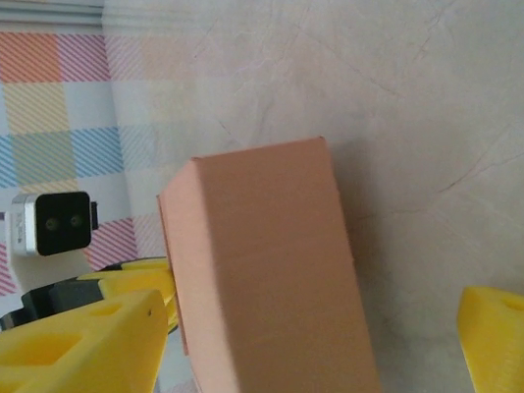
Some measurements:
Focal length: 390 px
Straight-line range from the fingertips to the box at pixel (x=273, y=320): 0.012 meters.
